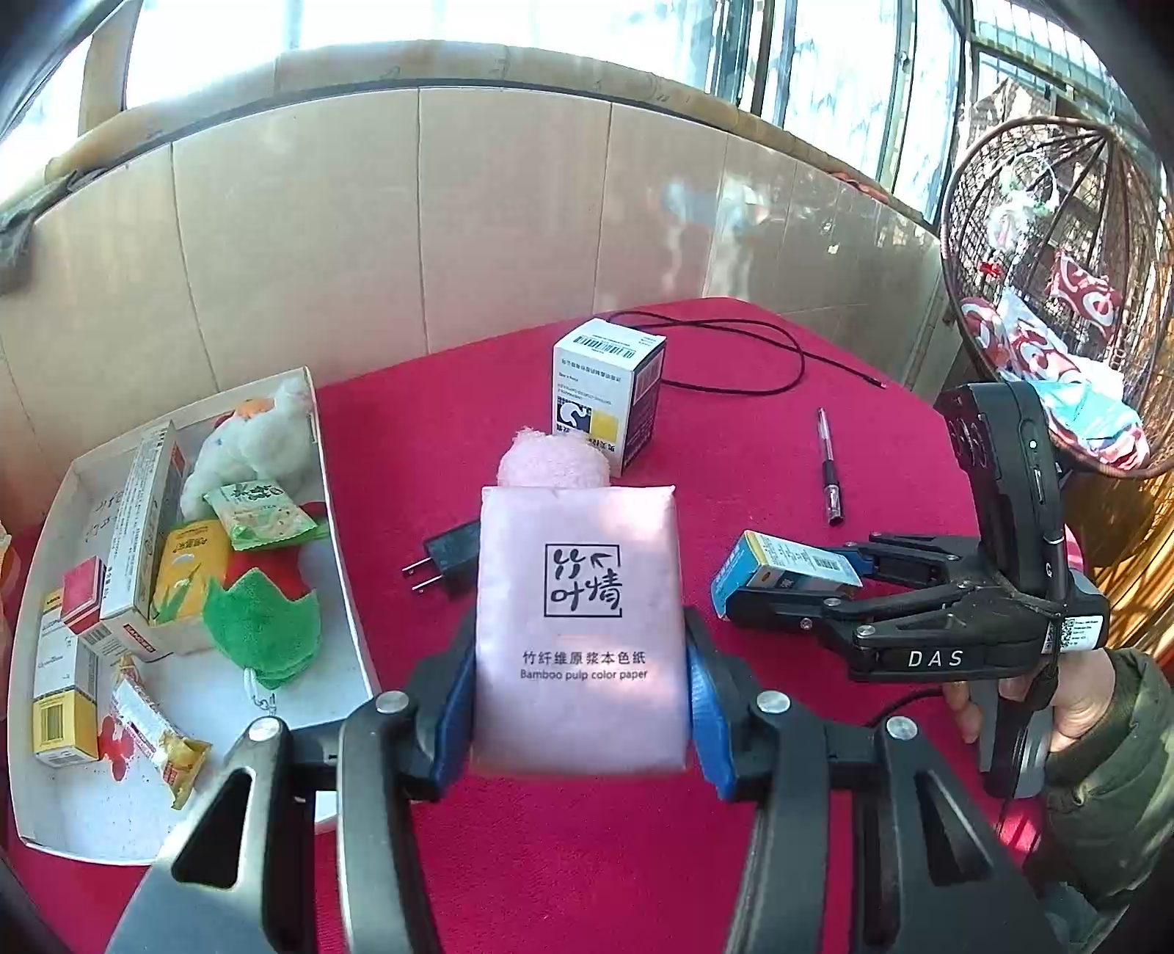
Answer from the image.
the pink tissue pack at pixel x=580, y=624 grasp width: 4.7 cm.
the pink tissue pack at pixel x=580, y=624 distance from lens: 9.7 cm.
